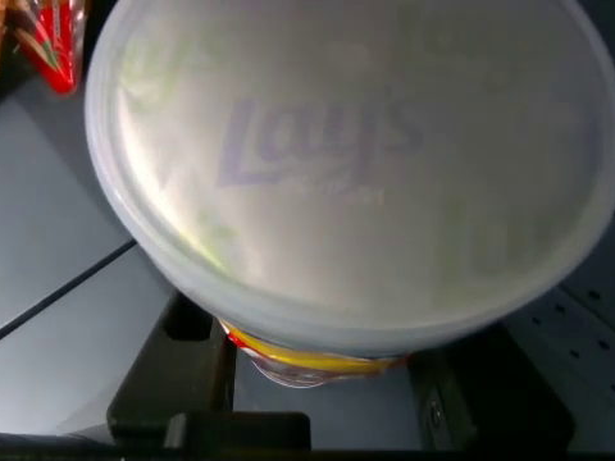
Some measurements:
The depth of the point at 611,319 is 22cm.
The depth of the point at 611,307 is 22cm.
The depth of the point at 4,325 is 26cm.
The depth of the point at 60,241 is 29cm.
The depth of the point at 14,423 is 23cm.
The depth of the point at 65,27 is 32cm.
